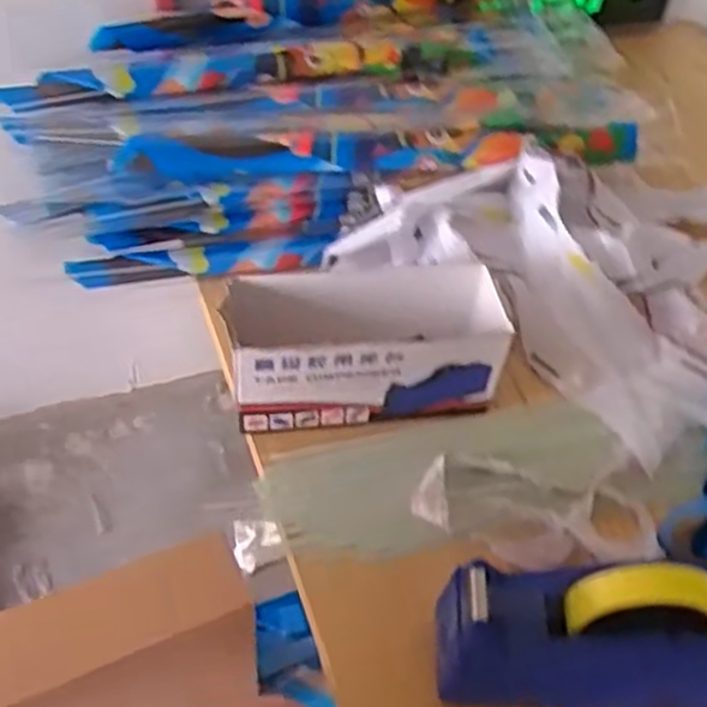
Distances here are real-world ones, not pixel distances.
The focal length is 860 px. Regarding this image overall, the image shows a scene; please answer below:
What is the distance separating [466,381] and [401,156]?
0.860 feet

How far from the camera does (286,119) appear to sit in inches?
33.03

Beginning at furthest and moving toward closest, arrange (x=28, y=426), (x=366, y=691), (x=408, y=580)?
(x=28, y=426), (x=408, y=580), (x=366, y=691)

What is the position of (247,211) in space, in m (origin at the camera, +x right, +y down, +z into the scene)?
(-0.100, -0.134, 0.818)

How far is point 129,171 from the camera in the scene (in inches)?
30.88

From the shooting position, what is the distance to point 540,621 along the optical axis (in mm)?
521

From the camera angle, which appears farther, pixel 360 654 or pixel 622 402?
pixel 622 402

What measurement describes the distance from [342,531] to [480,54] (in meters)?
0.54

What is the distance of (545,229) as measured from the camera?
0.74 meters

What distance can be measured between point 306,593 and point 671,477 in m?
0.30

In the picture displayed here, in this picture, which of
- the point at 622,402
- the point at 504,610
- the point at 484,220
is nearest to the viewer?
the point at 504,610

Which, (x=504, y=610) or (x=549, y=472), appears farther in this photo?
(x=549, y=472)

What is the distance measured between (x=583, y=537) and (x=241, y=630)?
311 mm

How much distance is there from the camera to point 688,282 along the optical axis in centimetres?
79.6

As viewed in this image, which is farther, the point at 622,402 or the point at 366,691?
the point at 622,402

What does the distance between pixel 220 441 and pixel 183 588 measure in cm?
55.2

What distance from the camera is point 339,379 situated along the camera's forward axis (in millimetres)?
656

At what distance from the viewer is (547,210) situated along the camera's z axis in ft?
2.46

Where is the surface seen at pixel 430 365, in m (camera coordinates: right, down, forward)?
(0.059, 0.009, 0.656)

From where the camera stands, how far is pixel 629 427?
0.73m

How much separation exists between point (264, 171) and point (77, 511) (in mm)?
604

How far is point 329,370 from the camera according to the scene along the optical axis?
25.29 inches

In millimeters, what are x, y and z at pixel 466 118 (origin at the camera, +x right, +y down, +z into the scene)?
(114, -236, 863)
